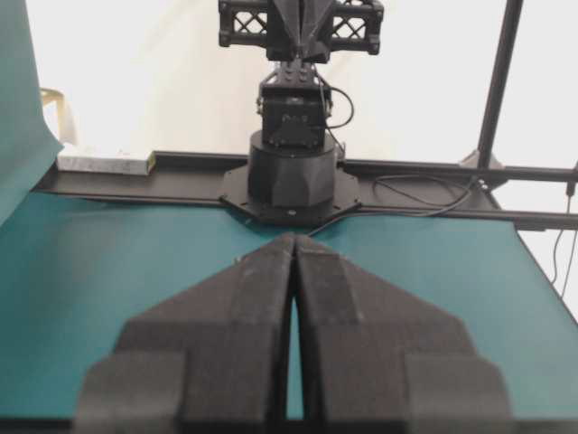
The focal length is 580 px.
(1) Where along the depth axis is the black rail located at <118, 181>, counting from the camera? [centimeters] Answer in a sentence.
Solution: Measured from the camera, the black rail located at <118, 181> is 91.2 cm away.
(2) Determine whether pixel <223, 80> is located at a distance greater than 270 cm from the camera. Answer yes or no.
Solution: no
(3) Compare pixel <550, 356> with pixel <386, 87>: which one is closer to the camera? Answer in a sentence.
Solution: Between pixel <550, 356> and pixel <386, 87>, the one closer to the camera is pixel <550, 356>.
(4) Let me know the depth of pixel <440, 40>. [centimeters] Answer in a sentence.
Solution: Pixel <440, 40> sits 110.0 cm from the camera.
(5) Need depth of pixel <14, 381> from the camera. [centimeters] Answer in a sentence.
Solution: The distance from the camera to pixel <14, 381> is 51.5 cm.
(6) Of pixel <101, 117> and pixel <485, 153>, which has the smaller depth? Answer in a sentence.
Solution: For pixel <101, 117> versus pixel <485, 153>, closer to the camera is pixel <485, 153>.
(7) Not the pixel distance, the real one: how far is pixel <550, 356> from pixel <440, 40>? [centimeters] Answer in a sentence.
Solution: Measured in 3D, the distance from pixel <550, 356> to pixel <440, 40> is 71.4 cm.
